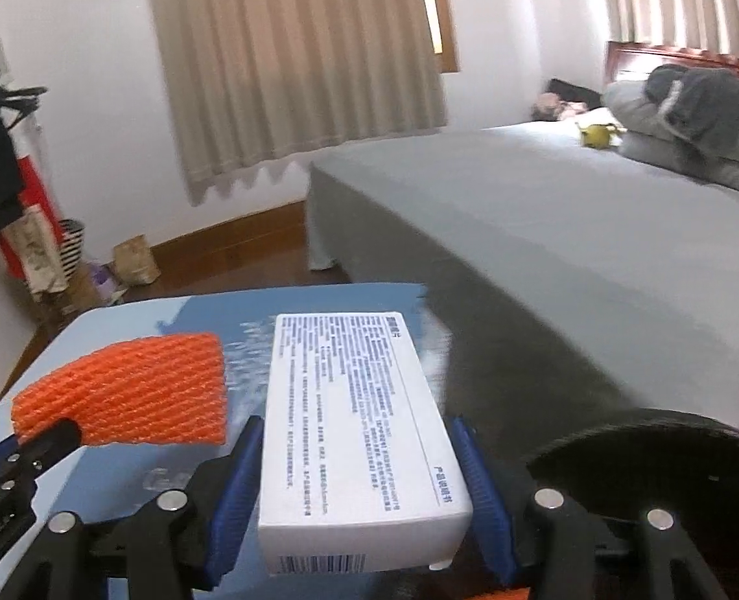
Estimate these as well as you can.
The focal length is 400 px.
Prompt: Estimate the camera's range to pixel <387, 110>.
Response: About 212.1 cm.

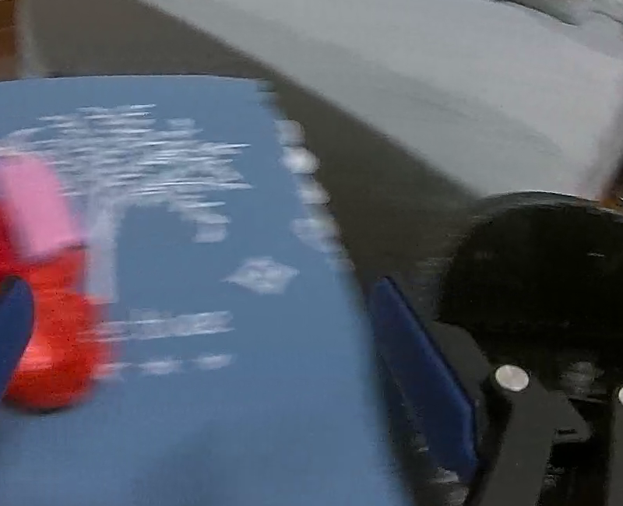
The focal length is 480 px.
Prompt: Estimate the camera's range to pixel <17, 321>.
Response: About 9.4 cm.

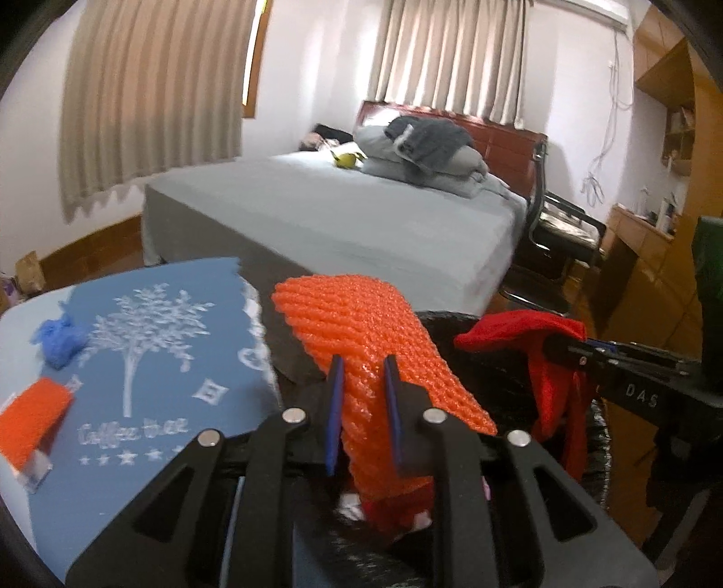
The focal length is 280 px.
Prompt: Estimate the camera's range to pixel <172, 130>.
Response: About 137.7 cm.

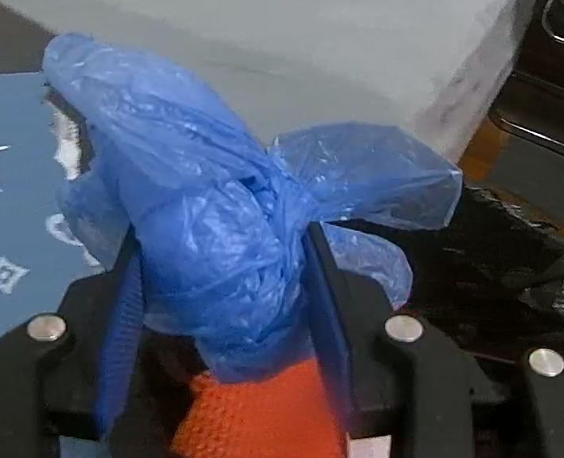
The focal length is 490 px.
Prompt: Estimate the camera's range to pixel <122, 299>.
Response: About 9.1 cm.

